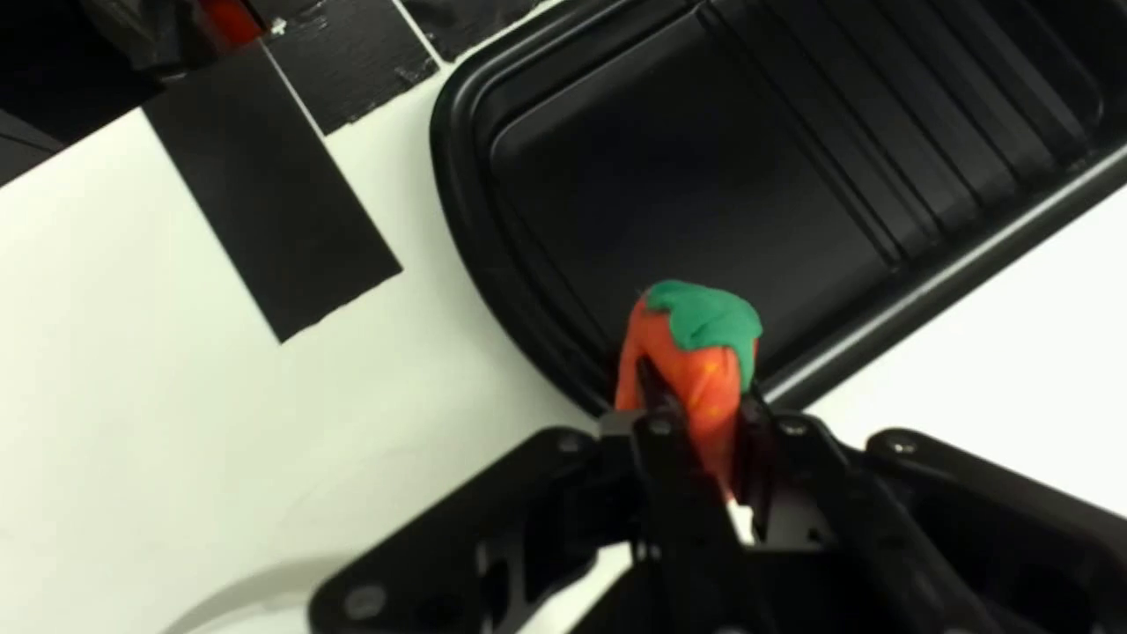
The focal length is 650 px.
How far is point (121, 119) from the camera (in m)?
0.237
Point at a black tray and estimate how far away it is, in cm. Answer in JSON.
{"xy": [815, 155], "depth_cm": 23.5}
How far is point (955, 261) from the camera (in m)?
0.200
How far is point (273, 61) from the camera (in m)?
0.241
